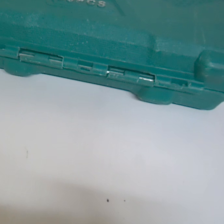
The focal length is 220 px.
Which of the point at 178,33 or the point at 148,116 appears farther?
the point at 148,116

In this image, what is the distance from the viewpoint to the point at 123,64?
179mm

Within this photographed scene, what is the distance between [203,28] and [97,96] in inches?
3.57

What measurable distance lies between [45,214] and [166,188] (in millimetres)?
86

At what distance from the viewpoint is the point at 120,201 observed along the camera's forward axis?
149mm

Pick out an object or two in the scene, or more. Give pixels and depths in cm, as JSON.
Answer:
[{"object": "tool case", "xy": [93, 22], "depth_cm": 17.0}]

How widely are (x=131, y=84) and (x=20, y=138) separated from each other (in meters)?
0.099

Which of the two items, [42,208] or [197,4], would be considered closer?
[42,208]

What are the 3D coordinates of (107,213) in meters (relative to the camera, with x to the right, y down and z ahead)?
(-0.003, 0.064, 0.142)

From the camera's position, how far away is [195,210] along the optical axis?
0.516 feet

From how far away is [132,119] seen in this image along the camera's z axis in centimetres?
19.4

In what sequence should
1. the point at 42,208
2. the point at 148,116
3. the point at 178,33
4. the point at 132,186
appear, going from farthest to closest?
the point at 148,116, the point at 178,33, the point at 132,186, the point at 42,208

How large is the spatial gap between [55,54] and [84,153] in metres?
0.078

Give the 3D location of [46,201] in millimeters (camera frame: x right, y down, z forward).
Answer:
(-44, 57, 137)

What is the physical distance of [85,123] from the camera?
18.1 cm

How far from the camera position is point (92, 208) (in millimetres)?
142

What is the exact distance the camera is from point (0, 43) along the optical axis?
0.172 metres

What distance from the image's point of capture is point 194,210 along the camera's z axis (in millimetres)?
157
